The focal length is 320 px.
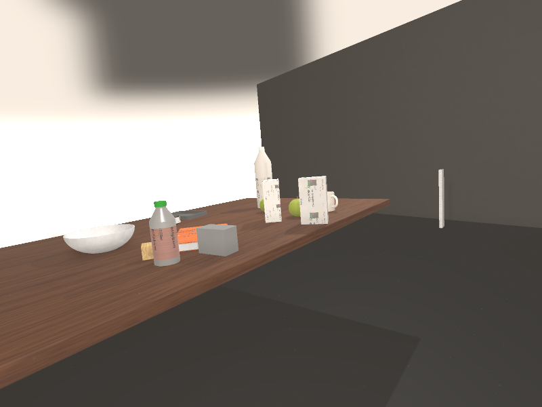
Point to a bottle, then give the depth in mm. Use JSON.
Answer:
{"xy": [164, 235], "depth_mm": 774}

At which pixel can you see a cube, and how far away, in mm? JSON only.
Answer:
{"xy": [147, 251], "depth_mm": 845}

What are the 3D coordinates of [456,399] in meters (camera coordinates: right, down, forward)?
(0.662, 0.699, 1.137)

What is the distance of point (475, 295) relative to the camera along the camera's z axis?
1914 mm

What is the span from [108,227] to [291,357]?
38.17 inches

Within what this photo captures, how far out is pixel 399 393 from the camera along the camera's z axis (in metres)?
1.183

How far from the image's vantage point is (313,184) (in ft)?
3.662

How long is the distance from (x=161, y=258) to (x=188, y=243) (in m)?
0.135

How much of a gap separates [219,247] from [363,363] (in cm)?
95.4

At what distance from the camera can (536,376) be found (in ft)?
3.994

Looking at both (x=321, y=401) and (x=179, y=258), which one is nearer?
(x=179, y=258)

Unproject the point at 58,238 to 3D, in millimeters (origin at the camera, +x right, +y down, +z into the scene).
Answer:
(-836, 137, 1252)

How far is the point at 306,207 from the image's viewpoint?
113.3cm

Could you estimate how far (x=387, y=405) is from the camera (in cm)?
113.1

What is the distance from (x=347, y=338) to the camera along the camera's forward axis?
1571 millimetres

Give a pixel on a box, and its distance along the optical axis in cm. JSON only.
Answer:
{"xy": [313, 200], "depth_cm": 112.4}

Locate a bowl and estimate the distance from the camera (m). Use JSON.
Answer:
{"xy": [99, 241], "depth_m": 0.915}

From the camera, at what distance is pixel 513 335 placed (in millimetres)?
1486

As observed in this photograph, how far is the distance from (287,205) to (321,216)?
1.840ft

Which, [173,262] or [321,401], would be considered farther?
[321,401]

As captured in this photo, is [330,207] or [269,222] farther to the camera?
[330,207]
